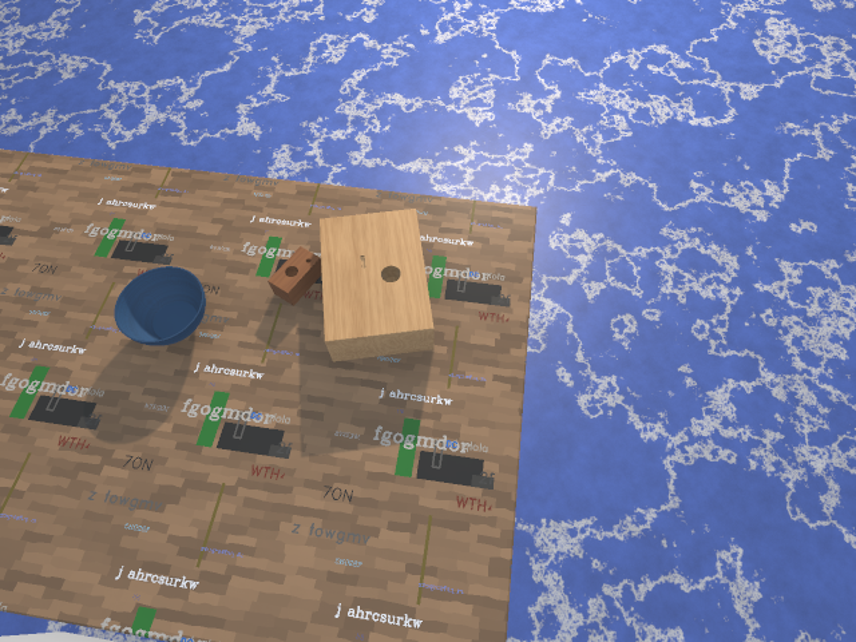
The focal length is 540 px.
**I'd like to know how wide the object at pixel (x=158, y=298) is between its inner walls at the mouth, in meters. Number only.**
0.098

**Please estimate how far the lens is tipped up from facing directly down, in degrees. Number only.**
28

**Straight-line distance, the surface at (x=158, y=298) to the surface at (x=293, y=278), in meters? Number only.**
0.171

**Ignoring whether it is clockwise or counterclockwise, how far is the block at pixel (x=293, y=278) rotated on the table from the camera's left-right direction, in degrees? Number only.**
56

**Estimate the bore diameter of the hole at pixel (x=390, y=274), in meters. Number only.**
0.023

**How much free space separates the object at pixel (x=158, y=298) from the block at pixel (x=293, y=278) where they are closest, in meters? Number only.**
0.073

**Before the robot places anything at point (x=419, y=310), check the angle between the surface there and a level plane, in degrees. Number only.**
0

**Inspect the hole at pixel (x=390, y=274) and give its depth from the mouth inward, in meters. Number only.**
0.025

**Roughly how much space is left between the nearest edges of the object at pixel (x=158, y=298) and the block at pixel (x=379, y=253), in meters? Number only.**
0.139

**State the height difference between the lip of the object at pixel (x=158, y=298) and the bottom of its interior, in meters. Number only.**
0.043

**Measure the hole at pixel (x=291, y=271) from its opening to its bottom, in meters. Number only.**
0.012

